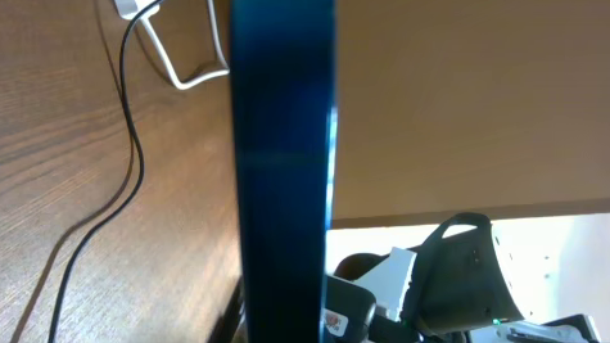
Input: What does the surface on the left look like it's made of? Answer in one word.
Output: Wood
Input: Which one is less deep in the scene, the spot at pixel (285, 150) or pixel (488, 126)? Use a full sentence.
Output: Of the two, the spot at pixel (285, 150) and pixel (488, 126), the one nearest the camera is the spot at pixel (285, 150).
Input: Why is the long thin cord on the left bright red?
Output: It's black, not red.
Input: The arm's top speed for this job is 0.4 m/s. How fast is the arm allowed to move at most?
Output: The arm may move at up to 0.4 m/s.
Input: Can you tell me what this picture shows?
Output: A tall, glossy dark blue object stands in front of a brown wood-grain surface with a black cord and a white cable on it, with some black equipment at the lower right.
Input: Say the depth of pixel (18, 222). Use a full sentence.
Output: In this image, the depth of pixel (18, 222) is roughly 28.6 centimeters.
